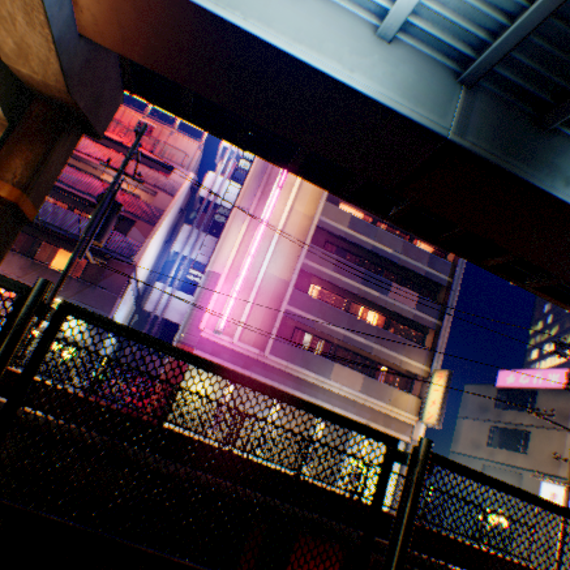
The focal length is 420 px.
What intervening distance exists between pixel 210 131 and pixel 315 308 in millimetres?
14884

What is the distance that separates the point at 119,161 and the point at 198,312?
12596 millimetres

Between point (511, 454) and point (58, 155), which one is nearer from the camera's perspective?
point (58, 155)

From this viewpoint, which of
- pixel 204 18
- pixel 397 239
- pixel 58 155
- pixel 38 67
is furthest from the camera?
pixel 397 239

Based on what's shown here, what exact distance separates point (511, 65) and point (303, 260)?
18.3m

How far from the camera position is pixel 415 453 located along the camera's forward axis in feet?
8.90

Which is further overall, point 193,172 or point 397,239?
point 193,172

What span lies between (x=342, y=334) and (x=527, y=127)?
18.2m

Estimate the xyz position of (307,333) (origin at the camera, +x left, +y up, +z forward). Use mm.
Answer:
(-1304, -3065, 26510)

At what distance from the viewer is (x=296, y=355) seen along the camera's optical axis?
24361mm

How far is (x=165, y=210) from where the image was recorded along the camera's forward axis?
26321mm

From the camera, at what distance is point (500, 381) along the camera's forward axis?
34.9 m

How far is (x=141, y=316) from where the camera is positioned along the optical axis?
36.6m

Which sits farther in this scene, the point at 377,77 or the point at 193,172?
the point at 193,172

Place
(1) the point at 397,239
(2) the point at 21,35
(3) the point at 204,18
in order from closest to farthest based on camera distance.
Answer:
(3) the point at 204,18
(2) the point at 21,35
(1) the point at 397,239

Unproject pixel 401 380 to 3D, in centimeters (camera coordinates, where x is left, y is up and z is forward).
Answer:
(-750, -626, 2793)

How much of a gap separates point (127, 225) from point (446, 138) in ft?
71.3

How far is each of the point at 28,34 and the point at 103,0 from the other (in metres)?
1.58

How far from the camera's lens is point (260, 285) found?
24782mm

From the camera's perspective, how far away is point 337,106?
7.84 metres

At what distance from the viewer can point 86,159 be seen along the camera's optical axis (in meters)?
26.5

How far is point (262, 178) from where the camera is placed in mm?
26228

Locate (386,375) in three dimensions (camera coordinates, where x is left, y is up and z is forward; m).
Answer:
(-6.52, -5.88, 27.69)
